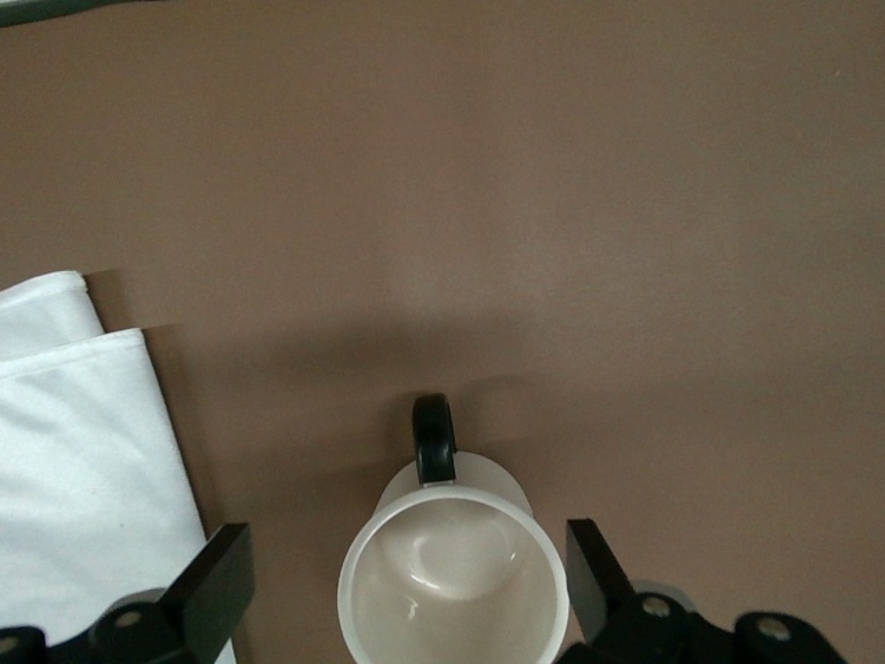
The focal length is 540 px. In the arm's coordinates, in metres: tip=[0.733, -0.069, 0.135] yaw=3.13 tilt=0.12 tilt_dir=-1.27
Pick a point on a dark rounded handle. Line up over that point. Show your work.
Dark rounded handle: pixel (432, 414)
Going straight down, the gripper lands at: (424, 472)
Offset right in the image ≈ 0.003 m
Offset up in the image ≈ 0.023 m
Image right, in the arm's axes = (cos(yaw), sin(yaw)) = (cos(3.13), sin(3.13)) = (-1.000, 0.012)
Image up, in the arm's axes = (-sin(yaw), cos(yaw)) = (-0.012, -1.000)
Move = offset right × image right + offset up × image up = 0.003 × (-1.000, 0.012) + 0.023 × (-0.012, -1.000) = (-0.003, -0.023) m
New position = tip + move = (0.733, -0.069) + (-0.003, -0.023) = (0.730, -0.092) m
Length of the move = √((-0.003)² + (-0.023)²) = 0.023 m
Lined up already (within 0.02 m)? 0.023 ≥ 0.02, so no
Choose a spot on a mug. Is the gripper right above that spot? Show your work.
Mug: pixel (452, 577)
Going straight down, the gripper lands at: (424, 472)
Offset right in the image ≈ 0.010 m
Offset up in the image ≈ -0.076 m
Image right, in the arm's axes = (cos(yaw), sin(yaw)) = (cos(3.13), sin(3.13)) = (-1.000, 0.012)
Image up, in the arm's axes = (-sin(yaw), cos(yaw)) = (-0.012, -1.000)
Move = offset right × image right + offset up × image up = 0.010 × (-1.000, 0.012) + (-0.076) × (-0.012, -1.000) = (-0.009, 0.076) m
New position = tip + move = (0.733, -0.069) + (-0.009, 0.076) = (0.724, 0.007) m
Length of the move = √((-0.009)² + 0.076²) = 0.077 m
Lined up (within 0.02 m)? 0.077 ≥ 0.02, so no
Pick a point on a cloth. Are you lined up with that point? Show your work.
Cloth: pixel (100, 519)
Going straight down, the gripper lands at: (424, 472)
Offset right in the image ≈ -0.192 m
Offset up in the image ≈ -0.044 m
Image right, in the arm's axes = (cos(yaw), sin(yaw)) = (cos(3.13), sin(3.13)) = (-1.000, 0.012)
Image up, in the arm's axes = (-sin(yaw), cos(yaw)) = (-0.012, -1.000)
Move = offset right × image right + offset up × image up = -0.192 × (-1.000, 0.012) + (-0.044) × (-0.012, -1.000) = (0.193, 0.042) m
New position = tip + move = (0.733, -0.069) + (0.193, 0.042) = (0.926, -0.027) m
Length of the move = √(0.193² + 0.042²) = 0.198 m
Lined up (within 0.02 m)? 0.198 ≥ 0.02, so no
